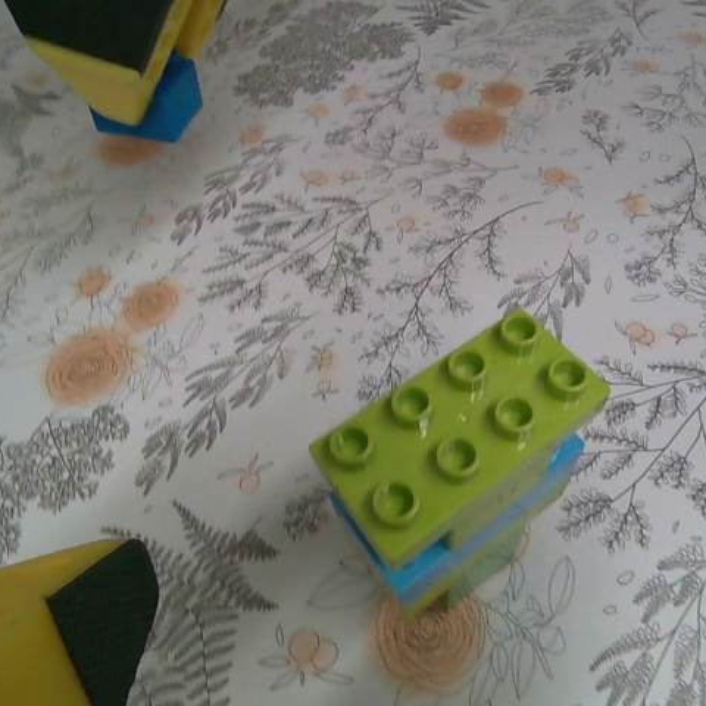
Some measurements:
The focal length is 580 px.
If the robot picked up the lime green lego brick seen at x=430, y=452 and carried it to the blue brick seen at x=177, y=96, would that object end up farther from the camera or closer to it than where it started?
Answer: farther
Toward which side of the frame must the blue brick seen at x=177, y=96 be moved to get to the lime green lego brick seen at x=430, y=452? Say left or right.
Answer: right
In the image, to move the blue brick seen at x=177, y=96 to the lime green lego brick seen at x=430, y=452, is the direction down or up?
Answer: down
